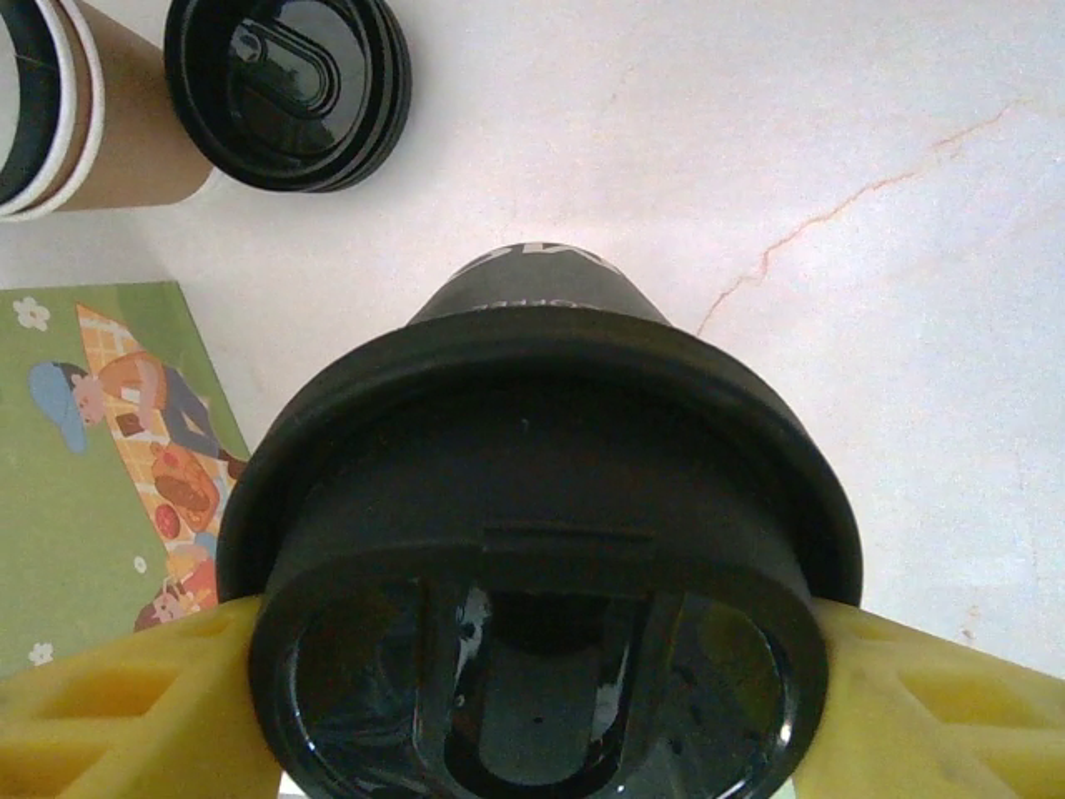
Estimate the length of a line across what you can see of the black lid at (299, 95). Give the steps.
Physical span ~ 8.8 cm
Endpoints: (172, 95), (393, 95)
Span in the image = 393 - 172 = 221 px
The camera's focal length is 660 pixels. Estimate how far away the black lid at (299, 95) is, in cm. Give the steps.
Depth = focal length * physical span / span in the image = 660 * 8.8 / 221 = 26.3 cm
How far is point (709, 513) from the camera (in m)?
0.066
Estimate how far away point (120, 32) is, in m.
0.238
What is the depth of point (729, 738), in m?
0.082
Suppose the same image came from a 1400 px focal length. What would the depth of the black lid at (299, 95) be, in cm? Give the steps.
Depth = focal length * physical span / span in the image = 1400 * 8.8 / 221 = 55.7 cm
